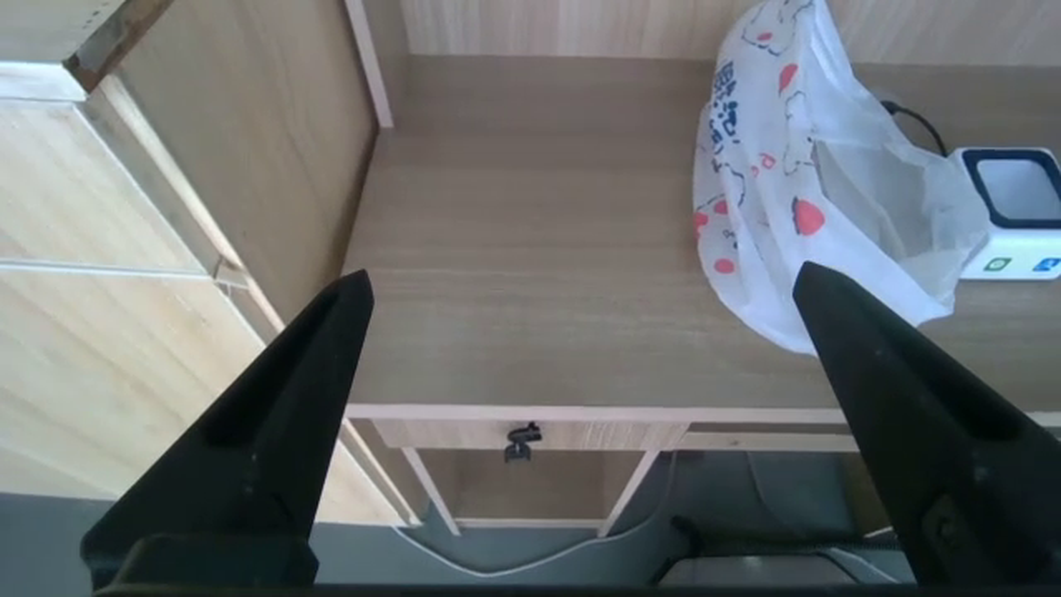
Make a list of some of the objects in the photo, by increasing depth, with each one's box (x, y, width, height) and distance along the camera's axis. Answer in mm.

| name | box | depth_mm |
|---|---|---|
| light wooden cabinet | [0, 0, 416, 524] | 310 |
| white plastic bag | [693, 0, 295, 353] | 410 |
| white electronic device | [952, 148, 109, 132] | 486 |

